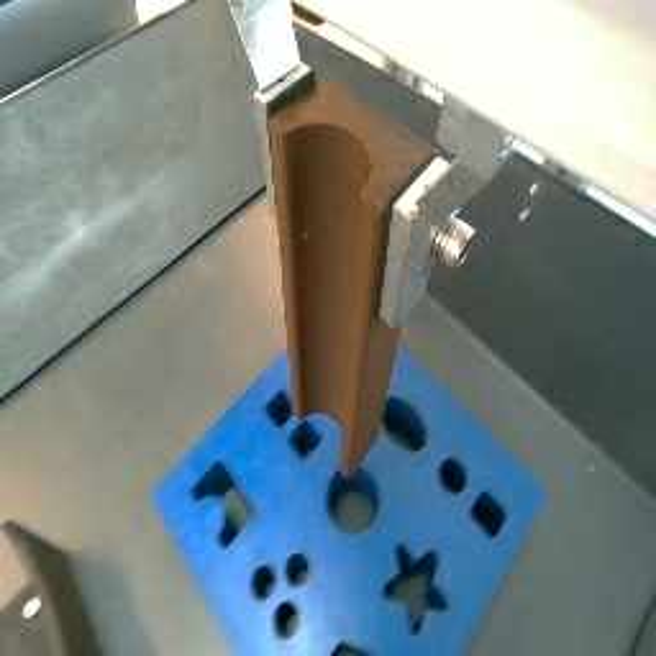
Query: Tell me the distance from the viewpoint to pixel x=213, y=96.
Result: 52.9cm
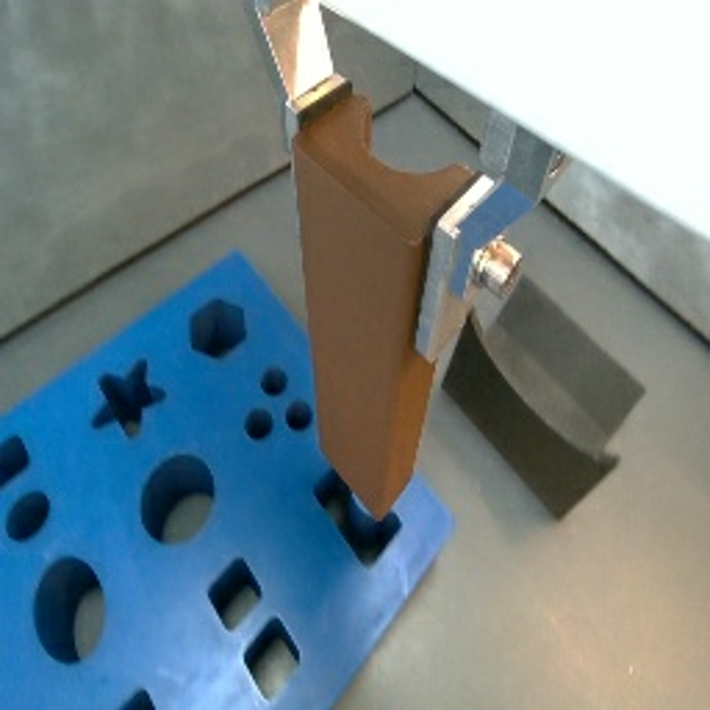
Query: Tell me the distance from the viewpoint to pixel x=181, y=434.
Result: 26.9cm
